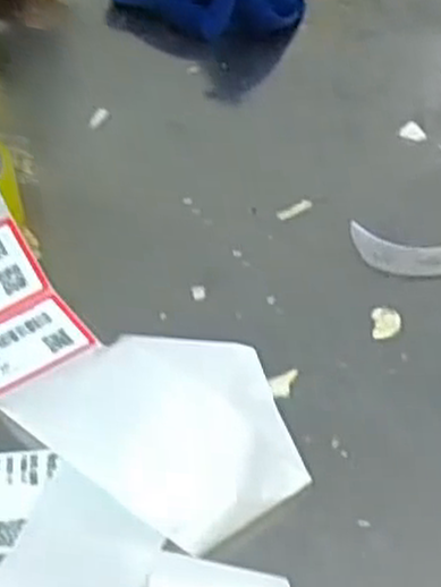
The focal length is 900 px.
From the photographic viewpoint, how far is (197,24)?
79.9cm

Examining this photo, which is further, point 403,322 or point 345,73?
point 345,73

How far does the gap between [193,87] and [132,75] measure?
7.8 centimetres

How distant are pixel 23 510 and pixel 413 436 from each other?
216mm

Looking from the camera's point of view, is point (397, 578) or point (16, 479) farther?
point (16, 479)

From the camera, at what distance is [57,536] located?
0.433 metres

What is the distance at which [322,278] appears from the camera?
58.7cm

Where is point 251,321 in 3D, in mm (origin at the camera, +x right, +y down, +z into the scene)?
(19, 18, 560)

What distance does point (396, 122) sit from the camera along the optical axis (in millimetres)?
713

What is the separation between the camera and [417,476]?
1.579 ft

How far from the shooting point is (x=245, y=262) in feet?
1.958

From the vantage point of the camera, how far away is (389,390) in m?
0.524

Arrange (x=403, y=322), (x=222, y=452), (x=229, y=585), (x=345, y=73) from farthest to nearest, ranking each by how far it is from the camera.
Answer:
(x=345, y=73)
(x=403, y=322)
(x=222, y=452)
(x=229, y=585)

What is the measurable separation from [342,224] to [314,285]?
5.5 cm

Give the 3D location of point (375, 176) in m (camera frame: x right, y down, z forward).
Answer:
(0.114, -0.085, 0.667)

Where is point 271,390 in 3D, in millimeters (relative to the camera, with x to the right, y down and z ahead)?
(29, 56, 517)

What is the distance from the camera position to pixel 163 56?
2.710 feet

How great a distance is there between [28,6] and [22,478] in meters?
0.522

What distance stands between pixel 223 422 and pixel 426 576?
0.136 m

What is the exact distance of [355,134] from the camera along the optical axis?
708 millimetres

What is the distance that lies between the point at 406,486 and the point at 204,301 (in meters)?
0.176

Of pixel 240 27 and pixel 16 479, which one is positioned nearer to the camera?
pixel 16 479

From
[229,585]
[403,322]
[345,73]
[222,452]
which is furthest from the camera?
[345,73]
